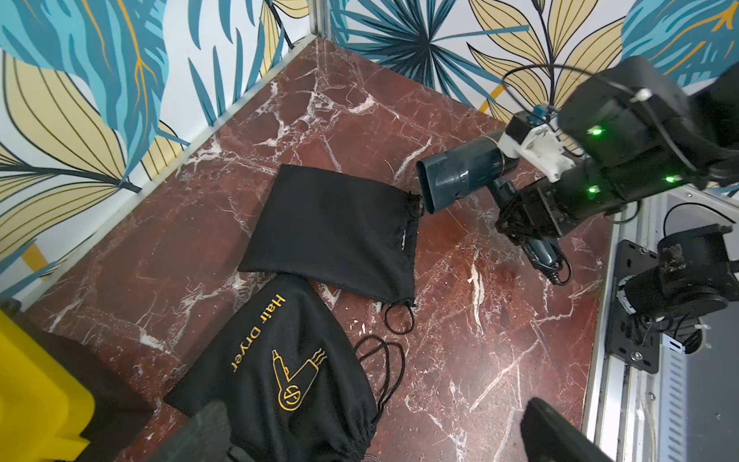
Relative to the camera, the point at column 505, row 36 is deeper than the point at column 45, row 360 by 33.4 centimetres.
Between the point at column 140, row 458 and the point at column 557, row 42, the one lying at greater depth is the point at column 557, row 42.
The photo places the point at column 692, row 287 at a depth of 35.9 centimetres.
The point at column 26, row 270 sits 40.7 centimetres from the camera.
The photo places the point at column 209, row 307 at a depth of 41.6 centimetres.
The estimated distance from the point at column 557, row 42 to the point at column 209, row 307 is 71.3 centimetres.
